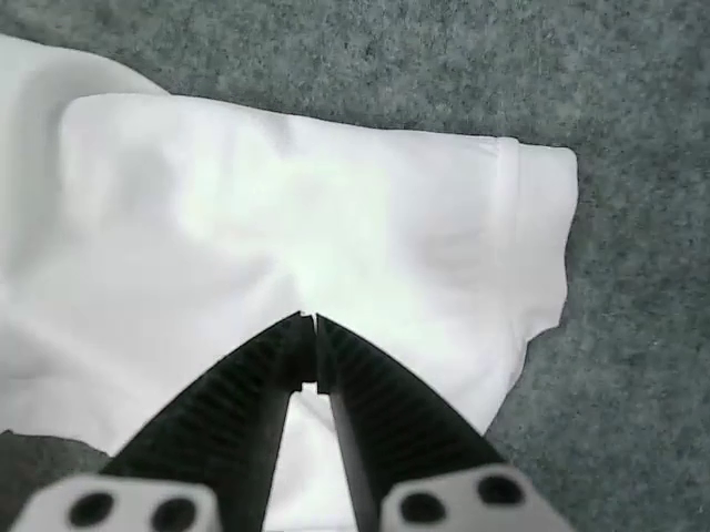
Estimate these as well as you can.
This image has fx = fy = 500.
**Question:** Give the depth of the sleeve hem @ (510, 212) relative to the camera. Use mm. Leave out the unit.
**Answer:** 190

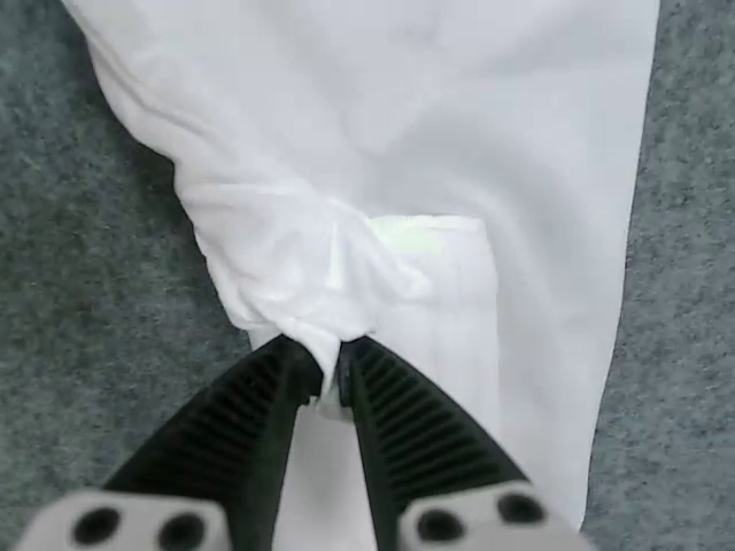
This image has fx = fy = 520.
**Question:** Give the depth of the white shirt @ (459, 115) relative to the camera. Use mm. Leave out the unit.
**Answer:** 136

